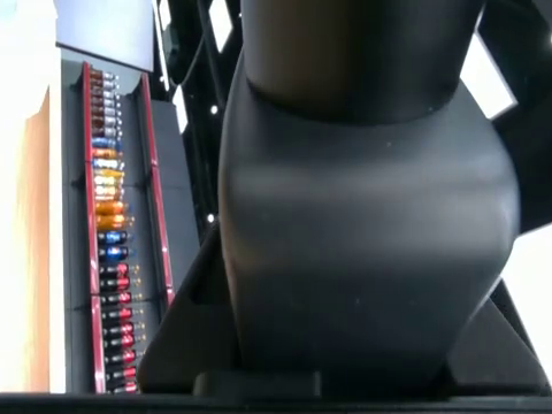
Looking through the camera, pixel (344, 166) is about 5.0 centimetres away.
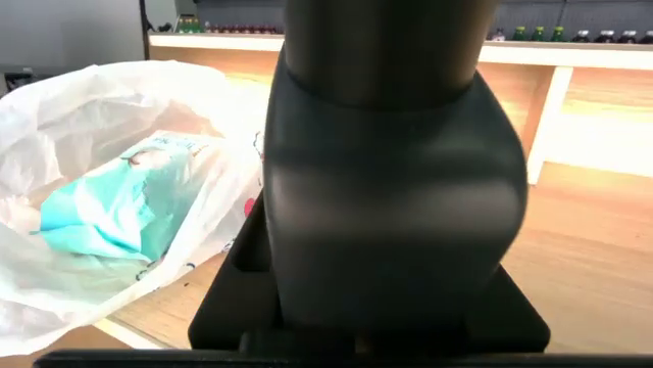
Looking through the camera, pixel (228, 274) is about 8.2 centimetres away.
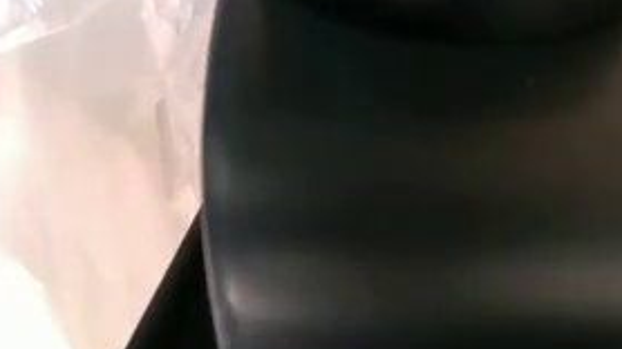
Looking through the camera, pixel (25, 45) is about 12.7 centimetres away.
